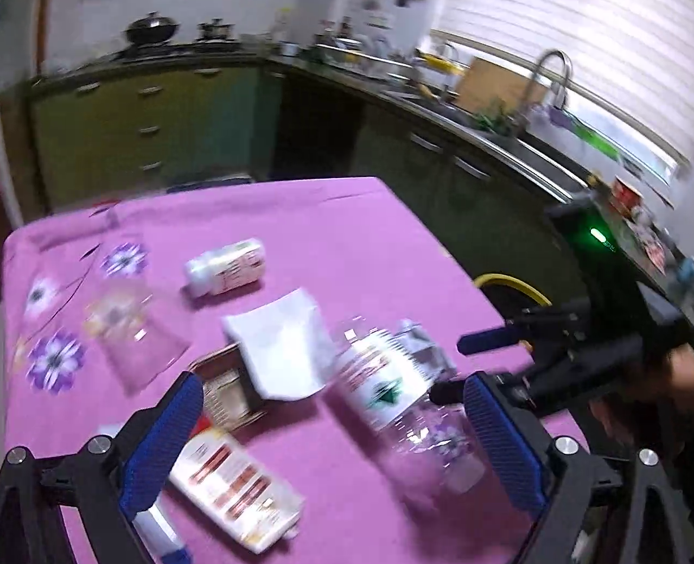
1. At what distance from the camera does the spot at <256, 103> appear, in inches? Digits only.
65.7
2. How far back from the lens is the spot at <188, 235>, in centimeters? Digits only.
39.6
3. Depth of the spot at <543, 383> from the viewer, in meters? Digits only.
0.140
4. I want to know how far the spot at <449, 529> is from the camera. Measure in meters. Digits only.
0.213
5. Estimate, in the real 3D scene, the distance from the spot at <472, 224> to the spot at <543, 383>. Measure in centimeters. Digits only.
86.6
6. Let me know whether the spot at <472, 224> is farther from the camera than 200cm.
No.
